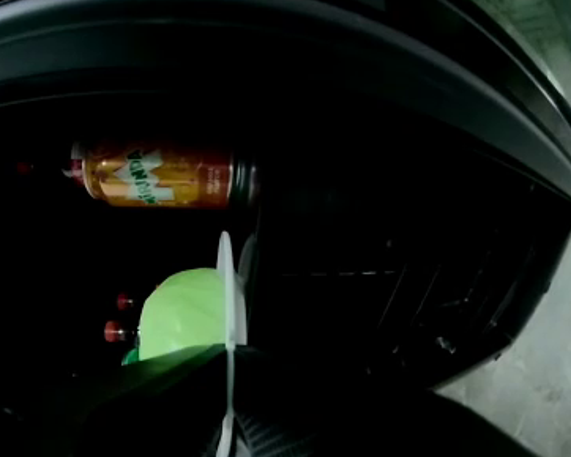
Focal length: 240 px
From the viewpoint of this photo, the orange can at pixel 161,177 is 14.9 centimetres away.
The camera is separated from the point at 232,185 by 17.0 centimetres.
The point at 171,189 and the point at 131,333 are 23.3 centimetres apart.
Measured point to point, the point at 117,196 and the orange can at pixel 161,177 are 3.8 centimetres apart.
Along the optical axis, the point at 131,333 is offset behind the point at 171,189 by 10.3 centimetres.
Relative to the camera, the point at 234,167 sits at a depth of 16.6 centimetres.
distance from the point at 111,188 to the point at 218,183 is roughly 8.0 centimetres
